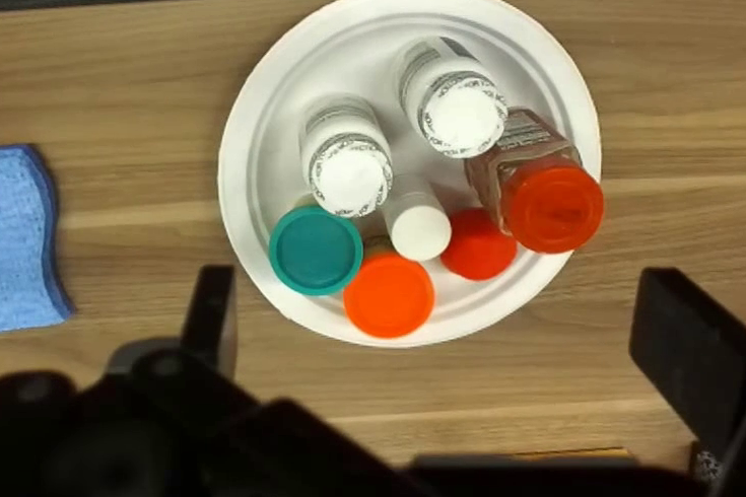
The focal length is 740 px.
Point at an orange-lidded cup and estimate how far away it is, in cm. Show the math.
Location: (389, 295)
Endpoints: (366, 333), (415, 262)
Size in the image = sqrt((415 - 366)^2 + (333 - 262)^2) = 86 px
Physical size ≈ 5.0 cm
Depth = focal length * physical size / size in the image = 740 * 5.0 / 86 = 43.0 cm
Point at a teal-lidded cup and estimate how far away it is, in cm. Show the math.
Location: (315, 252)
Endpoints: (271, 232), (356, 271)
Size in the image = sqrt((356 - 271)^2 + (271 - 232)^2) = 94 px
Physical size ≈ 5.1 cm
Depth = focal length * physical size / size in the image = 740 * 5.1 / 94 = 40.1 cm
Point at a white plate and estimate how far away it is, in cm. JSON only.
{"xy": [294, 54], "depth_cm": 39.7}
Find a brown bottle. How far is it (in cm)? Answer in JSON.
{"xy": [551, 209], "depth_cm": 33.7}
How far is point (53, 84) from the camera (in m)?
0.422
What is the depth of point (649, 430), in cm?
51.5
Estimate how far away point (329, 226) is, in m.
0.399
